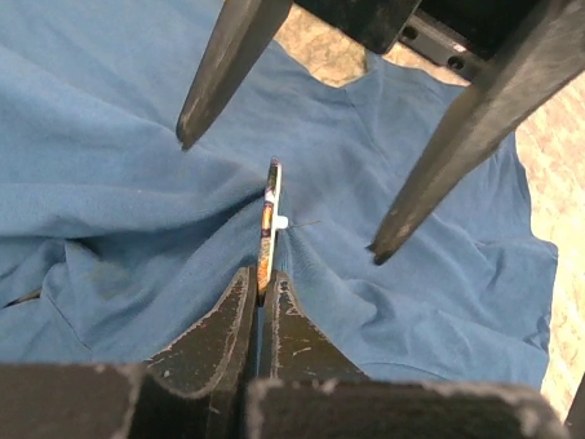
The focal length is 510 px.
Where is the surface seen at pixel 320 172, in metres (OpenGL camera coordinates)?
(0.021, 0.035, -0.376)

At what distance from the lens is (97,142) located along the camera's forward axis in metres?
0.310

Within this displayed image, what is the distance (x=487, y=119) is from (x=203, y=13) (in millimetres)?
354

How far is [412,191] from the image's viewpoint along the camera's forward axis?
14.0 cm

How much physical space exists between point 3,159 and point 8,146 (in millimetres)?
10

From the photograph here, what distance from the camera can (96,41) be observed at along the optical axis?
369mm

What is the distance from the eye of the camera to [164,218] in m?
0.280

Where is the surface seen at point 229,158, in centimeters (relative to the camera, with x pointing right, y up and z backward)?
(-4.4, 4.3, -35.5)

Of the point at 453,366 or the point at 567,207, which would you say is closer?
the point at 453,366

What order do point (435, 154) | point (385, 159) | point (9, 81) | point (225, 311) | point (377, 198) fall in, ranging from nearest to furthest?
point (225, 311) < point (435, 154) < point (9, 81) < point (377, 198) < point (385, 159)

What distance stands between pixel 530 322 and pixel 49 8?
0.419 meters

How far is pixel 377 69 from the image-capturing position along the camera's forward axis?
459mm

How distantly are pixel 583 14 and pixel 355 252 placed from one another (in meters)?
0.237

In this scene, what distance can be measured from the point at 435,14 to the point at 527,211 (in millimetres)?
298

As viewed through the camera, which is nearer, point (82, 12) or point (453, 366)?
point (453, 366)

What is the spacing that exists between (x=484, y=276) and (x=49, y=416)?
1.216 ft

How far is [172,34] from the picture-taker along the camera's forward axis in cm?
40.1

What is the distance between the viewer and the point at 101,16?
15.10 inches

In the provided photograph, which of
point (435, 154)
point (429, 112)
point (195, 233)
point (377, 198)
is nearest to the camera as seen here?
point (435, 154)

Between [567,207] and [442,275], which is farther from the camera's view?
[567,207]

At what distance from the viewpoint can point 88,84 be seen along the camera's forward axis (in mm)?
345

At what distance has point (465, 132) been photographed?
13.3 centimetres

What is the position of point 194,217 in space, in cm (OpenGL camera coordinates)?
(-5.6, 0.1, -28.6)
